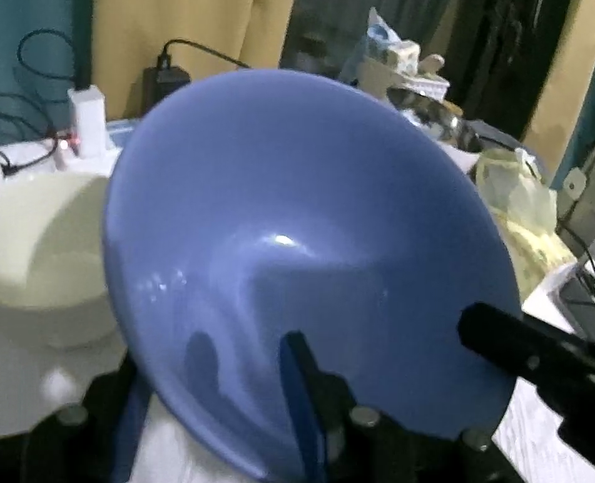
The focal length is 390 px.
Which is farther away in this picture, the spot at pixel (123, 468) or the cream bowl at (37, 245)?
The cream bowl at (37, 245), it's more distant.
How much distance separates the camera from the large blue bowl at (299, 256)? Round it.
Depth: 19 centimeters.
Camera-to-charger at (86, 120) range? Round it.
28 centimeters, roughly.
